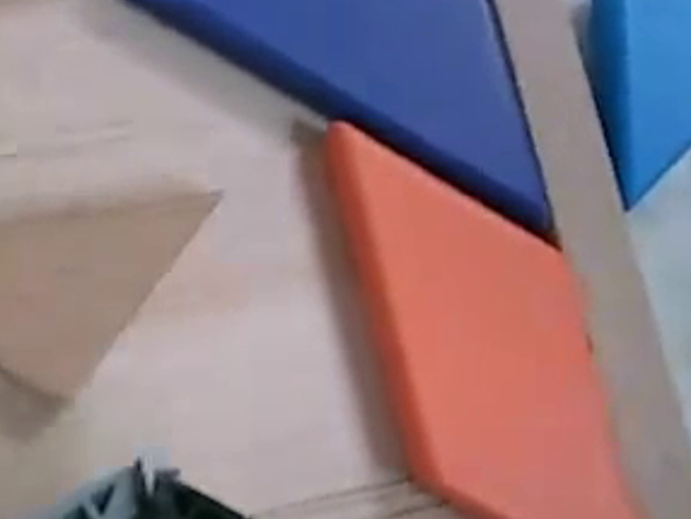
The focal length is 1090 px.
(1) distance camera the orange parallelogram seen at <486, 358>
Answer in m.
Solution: Around 0.142m.
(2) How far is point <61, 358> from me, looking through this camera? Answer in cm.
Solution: That's 13.7cm.
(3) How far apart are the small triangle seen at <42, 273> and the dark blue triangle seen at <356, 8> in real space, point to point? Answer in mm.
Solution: 53mm
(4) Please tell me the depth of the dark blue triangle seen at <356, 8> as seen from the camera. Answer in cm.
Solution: 14.4cm, roughly.
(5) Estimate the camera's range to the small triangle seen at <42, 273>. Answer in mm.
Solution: Roughly 138mm.
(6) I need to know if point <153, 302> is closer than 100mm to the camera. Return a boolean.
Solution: False
